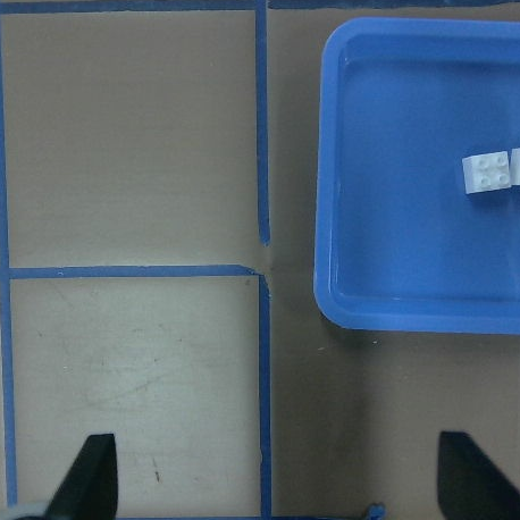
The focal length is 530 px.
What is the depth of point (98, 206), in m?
0.486
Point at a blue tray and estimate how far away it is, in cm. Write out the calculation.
Position in the image: (416, 253)
Edges: (456, 330), (464, 21)
Span in pixels = √((464 - 456)² + (330 - 21)²) = 309 px
Physical span ≈ 26.2 cm
Depth = focal length · physical span / span in pixels = 530 · 26.2 / 309 = 44.9 cm
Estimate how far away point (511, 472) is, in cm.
49.5
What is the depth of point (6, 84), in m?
0.481
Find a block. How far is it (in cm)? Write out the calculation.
Position in the image: (487, 173)
Edges: (465, 175), (509, 169)
Span in pixels = √((509 - 465)² + (175 - 169)²) = 44 px
Physical span ≈ 3.8 cm
Depth = focal length · physical span / span in pixels = 530 · 3.8 / 44 = 45.8 cm
